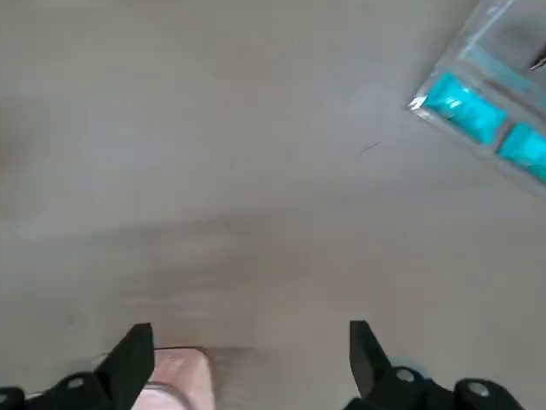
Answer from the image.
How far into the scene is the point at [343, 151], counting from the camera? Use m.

Looks like 0.573 meters.

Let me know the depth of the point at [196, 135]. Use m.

Close to 0.589 meters.

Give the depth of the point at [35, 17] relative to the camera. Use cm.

The point at [35, 17] sits about 58.1 centimeters away.

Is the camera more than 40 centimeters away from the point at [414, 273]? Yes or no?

yes

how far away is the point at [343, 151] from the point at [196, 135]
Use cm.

The distance is about 25.6 centimeters.

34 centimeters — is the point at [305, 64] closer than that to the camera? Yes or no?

no

